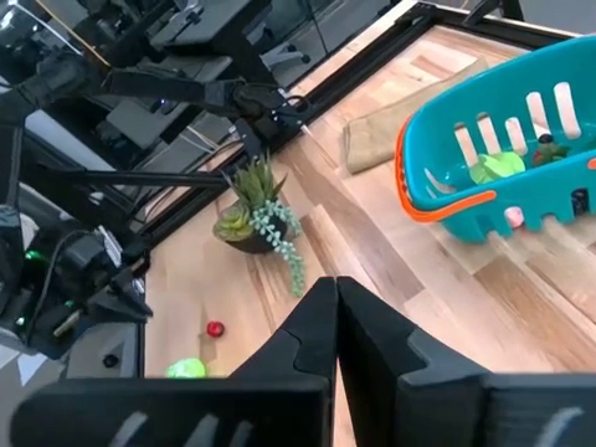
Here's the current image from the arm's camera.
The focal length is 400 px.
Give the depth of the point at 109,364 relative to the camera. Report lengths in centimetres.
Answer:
Approximately 202.6 centimetres.
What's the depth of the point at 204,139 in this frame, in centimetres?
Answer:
Approximately 264.6 centimetres.
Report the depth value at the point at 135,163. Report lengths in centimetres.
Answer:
Estimated at 357.8 centimetres.
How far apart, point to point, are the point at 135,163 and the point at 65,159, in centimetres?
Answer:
Somewhere around 59.8 centimetres.
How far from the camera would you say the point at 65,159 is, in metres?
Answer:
Roughly 3.099 metres from the viewpoint.
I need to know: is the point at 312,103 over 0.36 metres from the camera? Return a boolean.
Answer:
true
